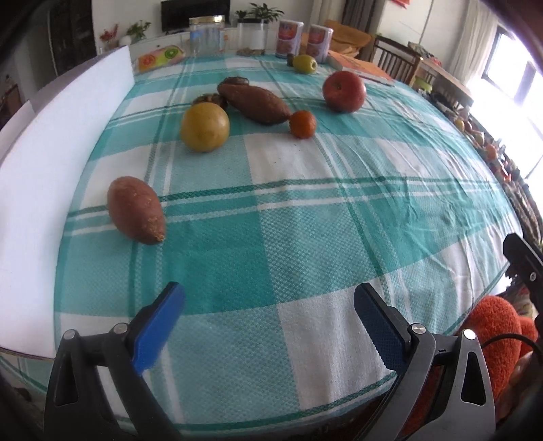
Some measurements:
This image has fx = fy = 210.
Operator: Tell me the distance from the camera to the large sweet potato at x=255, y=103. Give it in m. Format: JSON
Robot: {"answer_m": 0.206}
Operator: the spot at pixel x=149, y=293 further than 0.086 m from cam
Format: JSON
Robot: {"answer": true}
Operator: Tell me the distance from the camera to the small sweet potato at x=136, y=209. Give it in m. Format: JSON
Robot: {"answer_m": 0.114}
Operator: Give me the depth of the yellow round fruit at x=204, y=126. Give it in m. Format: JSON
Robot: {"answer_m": 0.163}
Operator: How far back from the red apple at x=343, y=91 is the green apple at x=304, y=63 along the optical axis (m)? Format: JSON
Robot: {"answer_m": 0.105}
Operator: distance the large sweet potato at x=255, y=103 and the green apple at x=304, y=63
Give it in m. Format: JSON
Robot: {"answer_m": 0.259}
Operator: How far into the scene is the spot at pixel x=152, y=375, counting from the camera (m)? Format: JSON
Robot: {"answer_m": 0.090}
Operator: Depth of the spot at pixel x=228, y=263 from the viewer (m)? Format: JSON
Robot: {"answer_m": 0.137}
